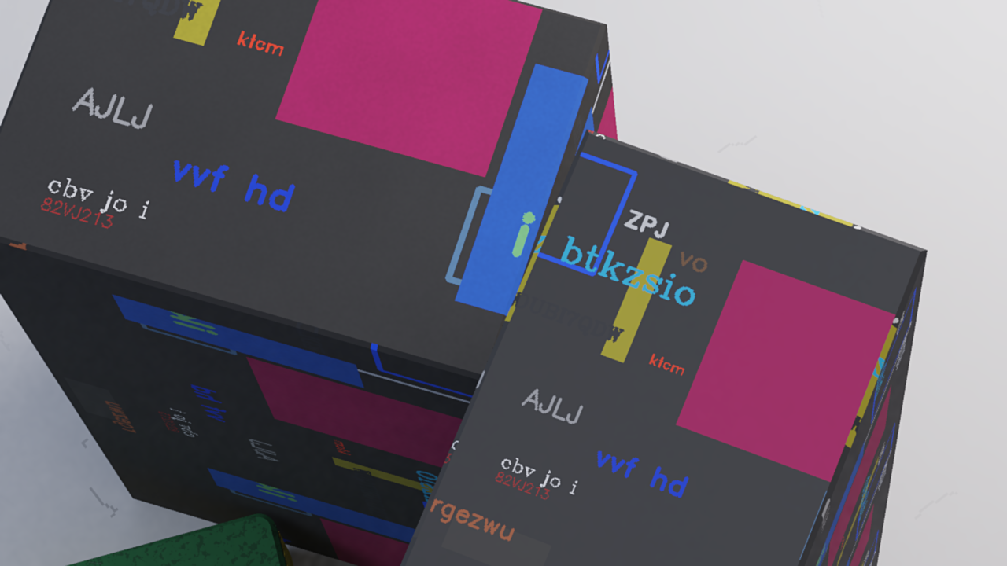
1. Which one is more in the foreground, the surface at <965, 172> or the surface at <510, 198>?
The surface at <510, 198>.
2. How far away from the viewer does the surface at <78, 428> sit (mm)?
723 millimeters.
3. how far away is the surface at <385, 10> from the camera in this shot
Measure in mm.
564 millimeters.
4. Find the real distance, not the image one, between the surface at <78, 428> and the surface at <154, 385>. Measure in mm.
112 millimeters.
5. Compute the norm of the vector from the surface at <385, 10> to the surface at <965, 172>. Measure in mm.
206 millimeters.
6. Say the depth of the surface at <769, 360>. Measure in mm.
453 millimeters.
